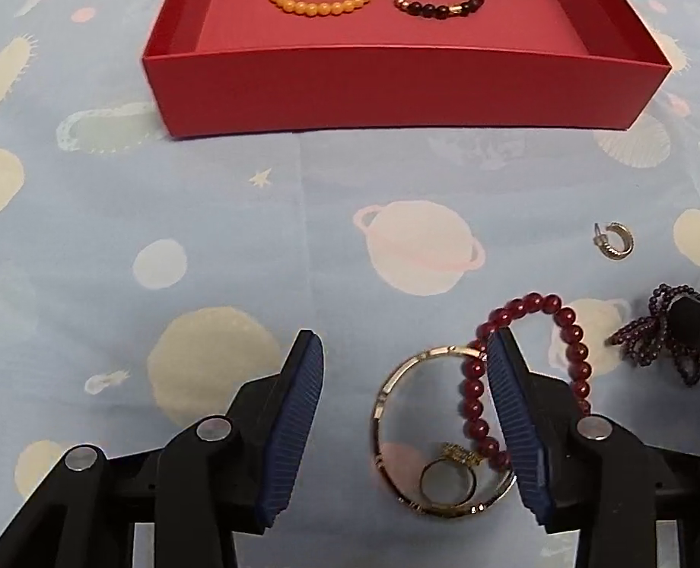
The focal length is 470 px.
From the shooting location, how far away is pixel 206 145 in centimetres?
20.1

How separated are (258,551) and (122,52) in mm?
258

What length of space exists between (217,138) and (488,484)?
0.18 m

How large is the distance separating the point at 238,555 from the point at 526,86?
0.713ft

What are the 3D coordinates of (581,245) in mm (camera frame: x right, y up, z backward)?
(99, 14, -184)

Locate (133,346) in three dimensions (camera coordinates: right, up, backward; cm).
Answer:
(-8.4, -2.6, -16.7)

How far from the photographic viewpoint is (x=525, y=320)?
6.81 inches

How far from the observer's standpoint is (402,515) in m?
0.15

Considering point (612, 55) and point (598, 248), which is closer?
point (598, 248)

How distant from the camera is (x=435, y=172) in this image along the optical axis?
19.7 centimetres

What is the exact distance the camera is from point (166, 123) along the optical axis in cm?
19.0

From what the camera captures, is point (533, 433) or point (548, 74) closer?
point (533, 433)

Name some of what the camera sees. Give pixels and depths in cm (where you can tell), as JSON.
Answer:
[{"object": "ring", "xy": [447, 480]}, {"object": "red bead bracelet", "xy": [562, 354]}, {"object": "red box", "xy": [402, 96], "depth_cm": 18.5}, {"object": "gold bangle", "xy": [393, 393]}]

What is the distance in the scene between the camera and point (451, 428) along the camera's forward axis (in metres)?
0.16

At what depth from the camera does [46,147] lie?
0.20 meters

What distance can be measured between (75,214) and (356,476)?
0.16m

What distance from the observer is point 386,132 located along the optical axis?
20.5cm

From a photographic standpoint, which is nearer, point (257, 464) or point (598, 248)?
point (257, 464)
